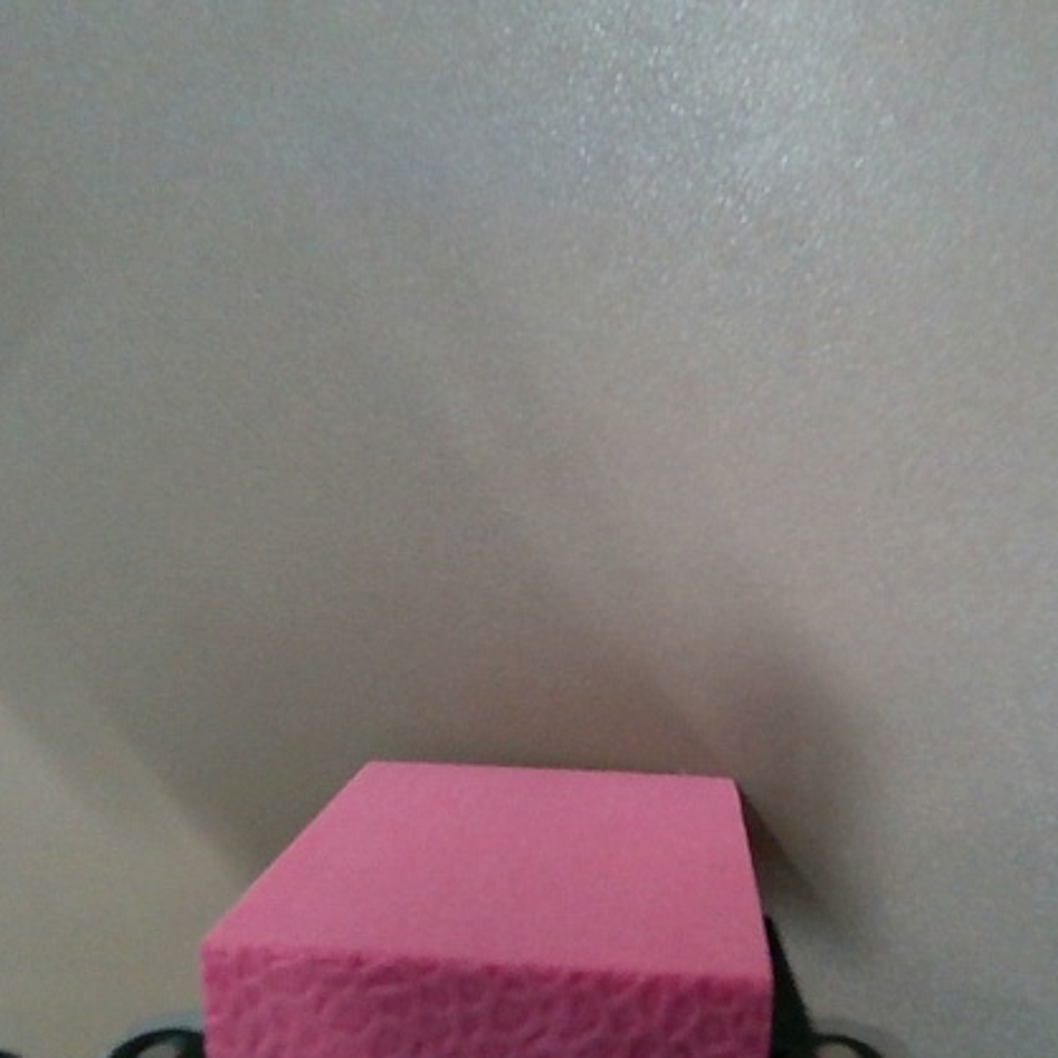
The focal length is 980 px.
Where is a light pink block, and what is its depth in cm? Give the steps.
Location: (492, 988)
Opposite edges: (206, 989), (770, 989)
Span in pixels = 770 - 206 = 564 px
Real span ~ 6.1 cm
Depth = focal length * real span / span in pixels = 980 * 6.1 / 564 = 10.6 cm
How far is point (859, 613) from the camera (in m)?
0.14
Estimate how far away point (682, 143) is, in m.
0.14
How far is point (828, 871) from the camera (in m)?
0.15
